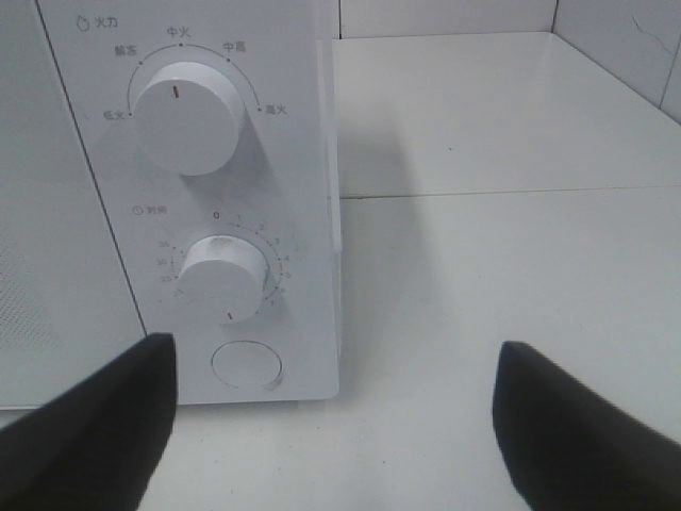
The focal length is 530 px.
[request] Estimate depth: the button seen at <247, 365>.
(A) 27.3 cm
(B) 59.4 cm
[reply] A
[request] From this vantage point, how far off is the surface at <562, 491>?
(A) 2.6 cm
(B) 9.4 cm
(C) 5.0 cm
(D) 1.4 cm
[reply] B
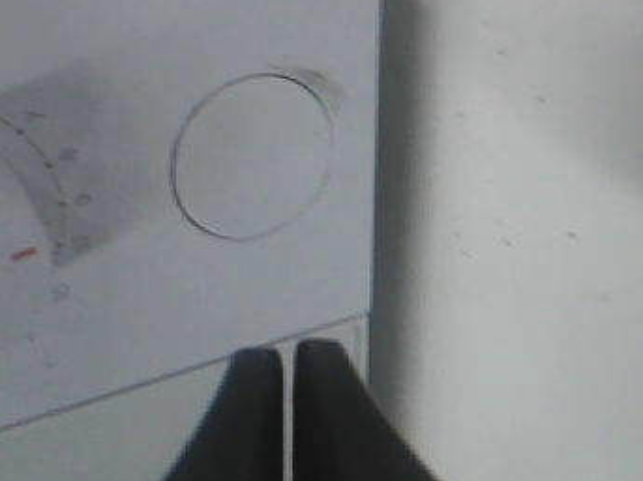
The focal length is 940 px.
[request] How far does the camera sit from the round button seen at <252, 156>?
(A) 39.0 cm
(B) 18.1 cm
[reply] B
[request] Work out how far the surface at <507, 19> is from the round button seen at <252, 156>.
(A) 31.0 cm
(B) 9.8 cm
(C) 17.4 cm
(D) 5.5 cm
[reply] D
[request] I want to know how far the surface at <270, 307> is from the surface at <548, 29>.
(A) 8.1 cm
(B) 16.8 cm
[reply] A
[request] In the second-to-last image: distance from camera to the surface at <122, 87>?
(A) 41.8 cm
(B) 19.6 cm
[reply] B
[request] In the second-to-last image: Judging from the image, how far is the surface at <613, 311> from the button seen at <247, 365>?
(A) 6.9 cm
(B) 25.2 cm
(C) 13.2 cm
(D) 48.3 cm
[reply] B
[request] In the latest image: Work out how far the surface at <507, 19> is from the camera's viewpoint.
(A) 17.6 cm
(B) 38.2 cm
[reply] A
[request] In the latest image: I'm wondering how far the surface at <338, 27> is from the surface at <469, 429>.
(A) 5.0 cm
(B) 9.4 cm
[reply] B
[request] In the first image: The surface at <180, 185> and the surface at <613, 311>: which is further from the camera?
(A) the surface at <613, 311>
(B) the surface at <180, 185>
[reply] A
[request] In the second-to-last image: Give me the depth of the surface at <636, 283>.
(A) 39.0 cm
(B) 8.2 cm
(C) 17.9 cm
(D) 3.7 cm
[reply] A
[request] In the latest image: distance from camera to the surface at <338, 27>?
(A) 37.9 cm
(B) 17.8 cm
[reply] B
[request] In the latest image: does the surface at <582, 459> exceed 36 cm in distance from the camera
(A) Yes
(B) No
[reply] B
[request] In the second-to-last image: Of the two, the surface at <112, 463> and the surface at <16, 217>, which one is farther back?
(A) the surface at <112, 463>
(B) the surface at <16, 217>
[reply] B
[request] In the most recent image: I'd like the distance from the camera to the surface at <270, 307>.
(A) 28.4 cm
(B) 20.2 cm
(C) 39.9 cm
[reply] B
